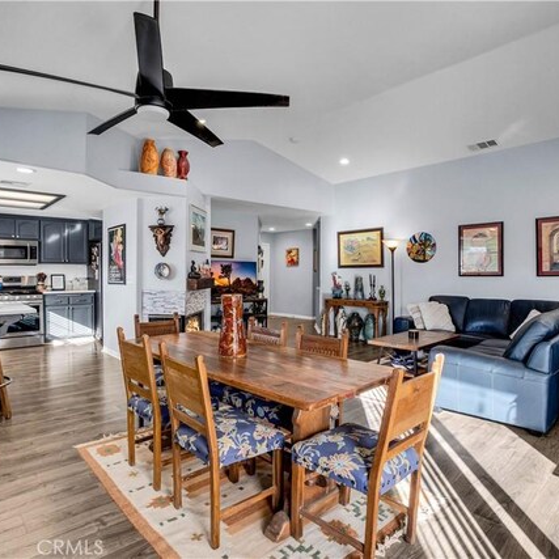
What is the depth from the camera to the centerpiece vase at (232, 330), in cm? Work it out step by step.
Edge pixels: (232, 293), (232, 358)
True size parallel to the image plane ≈ 39.0 cm
Size in pixels = 358 − 293 = 65 px
Focal length ≈ 390 px
Distance from the camera = focal length × true size / size in pixels = 390 × 39.0 / 65 = 234.0 cm
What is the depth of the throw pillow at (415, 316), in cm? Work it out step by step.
Edge pixels: (411, 303), (421, 329)
True size parallel to the image plane ≈ 39.8 cm
Size in pixels = √((421 − 411)² + (329 − 303)²) = 28 px
Distance from the camera = focal length × true size / size in pixels = 390 × 39.8 / 28 = 554.4 cm
